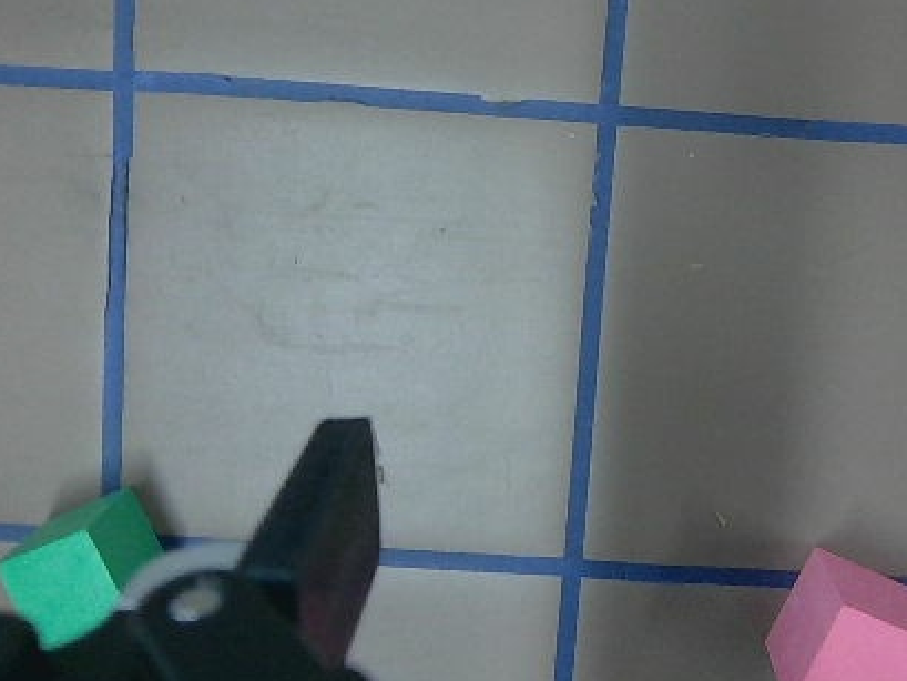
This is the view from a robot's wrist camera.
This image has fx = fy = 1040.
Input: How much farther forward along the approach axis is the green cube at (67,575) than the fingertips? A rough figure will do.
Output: 28 centimetres.
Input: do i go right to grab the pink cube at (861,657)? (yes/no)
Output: Yes.
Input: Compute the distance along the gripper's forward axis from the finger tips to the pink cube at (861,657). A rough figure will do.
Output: 29 centimetres.
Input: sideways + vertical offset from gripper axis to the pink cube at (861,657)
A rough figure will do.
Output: Right by 10 centimetres and down by 25 centimetres.
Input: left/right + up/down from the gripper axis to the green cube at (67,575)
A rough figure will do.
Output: Left by 27 centimetres and down by 20 centimetres.
